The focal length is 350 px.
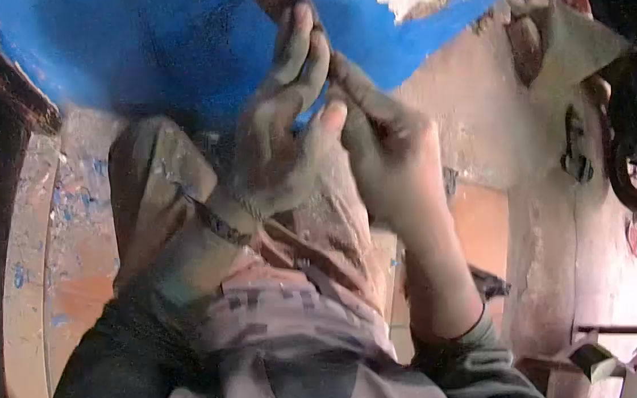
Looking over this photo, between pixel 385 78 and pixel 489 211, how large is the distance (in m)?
0.70

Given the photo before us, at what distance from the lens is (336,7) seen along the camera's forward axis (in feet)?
0.94

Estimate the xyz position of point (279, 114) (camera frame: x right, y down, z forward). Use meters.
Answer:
(-0.026, -0.056, 0.228)

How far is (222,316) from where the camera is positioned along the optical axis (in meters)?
0.35

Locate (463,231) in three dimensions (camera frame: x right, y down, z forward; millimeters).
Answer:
(398, 95, 911)

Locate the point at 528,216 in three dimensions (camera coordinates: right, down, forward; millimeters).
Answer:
(696, 76, 1019)

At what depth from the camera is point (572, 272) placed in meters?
1.13

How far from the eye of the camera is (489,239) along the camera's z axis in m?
0.93

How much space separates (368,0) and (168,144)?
0.36 m

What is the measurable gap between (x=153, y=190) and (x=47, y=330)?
479mm

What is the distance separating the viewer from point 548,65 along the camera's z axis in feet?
3.35

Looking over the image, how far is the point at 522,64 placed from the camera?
3.203ft

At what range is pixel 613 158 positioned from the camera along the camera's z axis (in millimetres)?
1209

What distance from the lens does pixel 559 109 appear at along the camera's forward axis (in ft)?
3.55

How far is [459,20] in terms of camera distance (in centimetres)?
28.1
